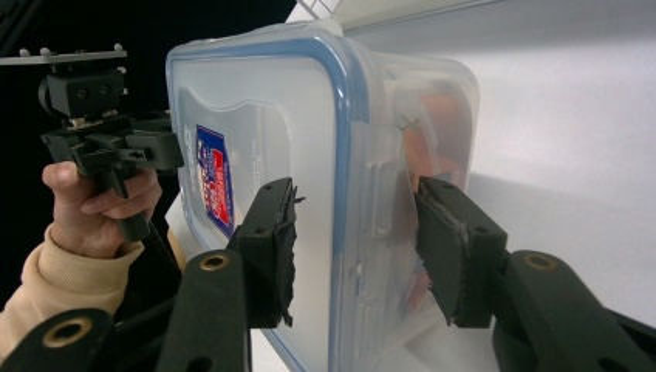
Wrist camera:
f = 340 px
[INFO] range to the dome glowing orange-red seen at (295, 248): No dome glowing orange-red in this image.
